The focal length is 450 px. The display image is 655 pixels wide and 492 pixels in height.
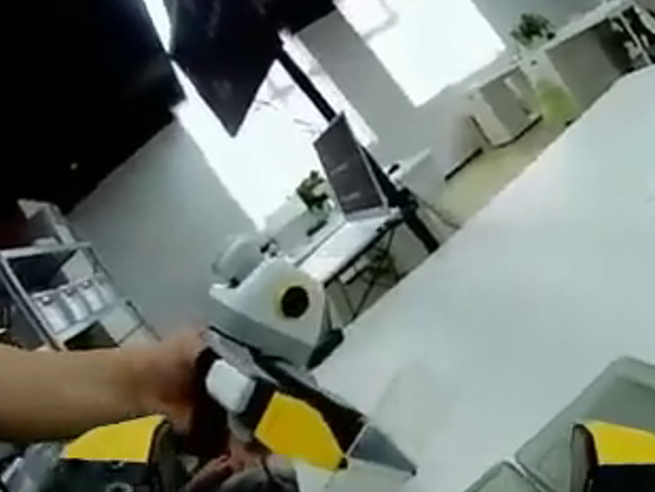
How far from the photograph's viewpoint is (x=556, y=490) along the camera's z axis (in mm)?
235

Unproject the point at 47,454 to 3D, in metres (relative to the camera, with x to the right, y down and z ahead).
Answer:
(-1.064, 0.790, 1.311)

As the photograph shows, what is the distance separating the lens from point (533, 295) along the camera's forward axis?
0.52m

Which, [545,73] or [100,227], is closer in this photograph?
[545,73]

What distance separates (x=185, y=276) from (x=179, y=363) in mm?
4028

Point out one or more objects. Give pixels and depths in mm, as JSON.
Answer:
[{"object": "monitor", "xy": [346, 162], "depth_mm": 1053}]

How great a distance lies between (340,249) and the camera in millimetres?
1066

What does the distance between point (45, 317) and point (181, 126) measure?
253.9cm

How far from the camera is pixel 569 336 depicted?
401 millimetres

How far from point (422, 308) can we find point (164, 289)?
12.521 ft

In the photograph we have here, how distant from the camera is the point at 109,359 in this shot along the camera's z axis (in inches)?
12.94

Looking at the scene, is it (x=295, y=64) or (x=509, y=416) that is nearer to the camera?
(x=509, y=416)

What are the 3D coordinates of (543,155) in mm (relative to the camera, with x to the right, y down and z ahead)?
(501, -208, 940)

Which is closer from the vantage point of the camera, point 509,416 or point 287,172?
point 509,416

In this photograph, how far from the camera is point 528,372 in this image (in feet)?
1.32

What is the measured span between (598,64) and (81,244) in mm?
4484

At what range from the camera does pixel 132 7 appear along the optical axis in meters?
2.54

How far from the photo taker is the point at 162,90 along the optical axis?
12.418ft
